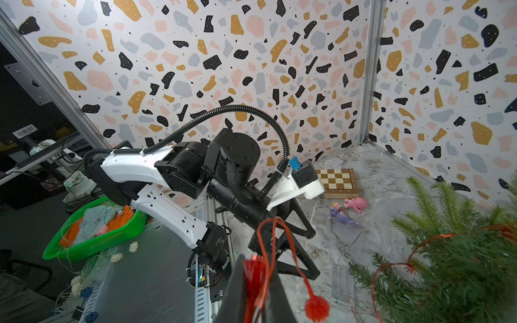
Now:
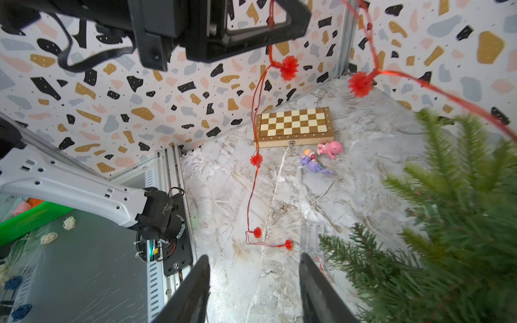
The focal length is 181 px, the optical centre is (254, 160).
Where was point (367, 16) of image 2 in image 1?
[380, 103]
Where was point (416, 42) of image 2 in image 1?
[423, 124]
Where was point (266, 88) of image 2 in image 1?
[299, 150]
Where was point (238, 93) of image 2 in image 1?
[276, 153]
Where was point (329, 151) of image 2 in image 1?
[355, 206]
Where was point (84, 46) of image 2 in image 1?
[181, 120]
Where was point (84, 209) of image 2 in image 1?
[169, 227]
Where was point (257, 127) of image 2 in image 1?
hidden
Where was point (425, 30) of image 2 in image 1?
[428, 116]
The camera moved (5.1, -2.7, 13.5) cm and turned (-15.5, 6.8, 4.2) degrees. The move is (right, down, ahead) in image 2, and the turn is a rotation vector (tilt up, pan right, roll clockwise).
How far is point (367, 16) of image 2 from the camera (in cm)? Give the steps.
In image 1: (380, 103)
Lens distortion: small, but non-square pixels can throw off triangulation
Estimated depth ≈ 57.5 cm
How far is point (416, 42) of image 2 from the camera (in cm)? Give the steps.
In image 1: (423, 124)
Lens distortion: small, but non-square pixels can throw off triangulation
Estimated depth ≈ 48.5 cm
